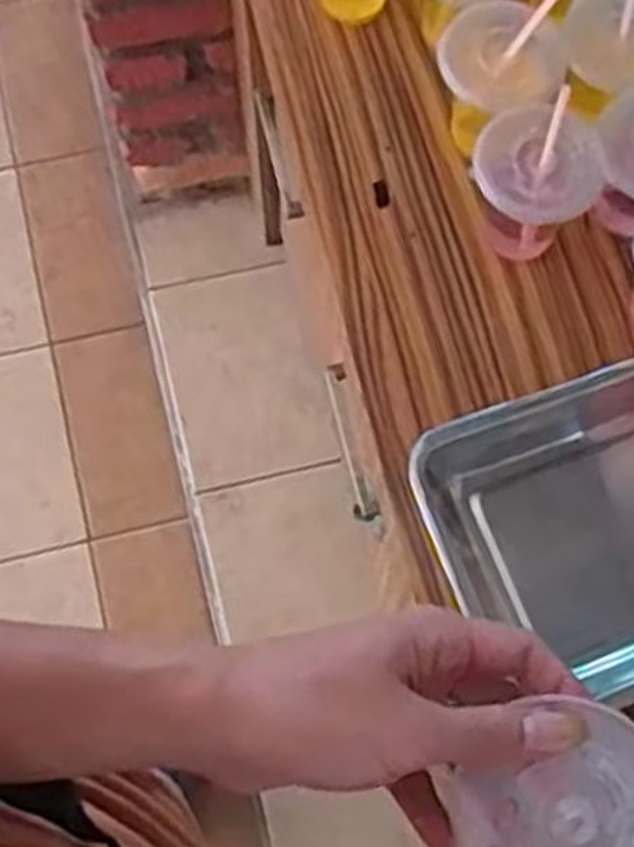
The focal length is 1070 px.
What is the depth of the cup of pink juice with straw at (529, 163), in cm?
77.7
